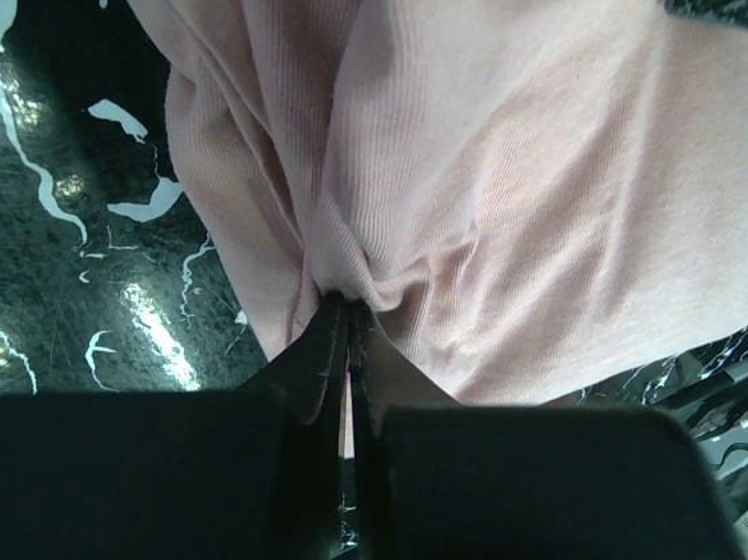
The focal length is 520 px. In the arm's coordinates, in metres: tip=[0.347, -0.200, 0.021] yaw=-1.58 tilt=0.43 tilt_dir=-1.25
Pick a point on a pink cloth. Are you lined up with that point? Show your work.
Pink cloth: at (456, 126)
Where the gripper would land: (336, 287)
Gap right in the image ≈ 0.017 m
Gap up in the image ≈ 0.063 m
Image right, in the arm's axes = (cos(yaw), sin(yaw)) = (cos(-1.58), sin(-1.58)) = (-0.009, -1.000)
Image up, in the arm's axes = (-sin(yaw), cos(yaw)) = (1.000, -0.009)
Move = gap right × image right + gap up × image up = 0.017 × (-0.009, -1.000) + 0.063 × (1.000, -0.009) = (0.063, -0.018) m
New position = tip + move = (0.347, -0.200) + (0.063, -0.018) = (0.410, -0.218) m
Length of the move = √(0.063² + (-0.018)²) = 0.066 m
Lined up (within 0.02 m)? 0.066 ≥ 0.02, so no
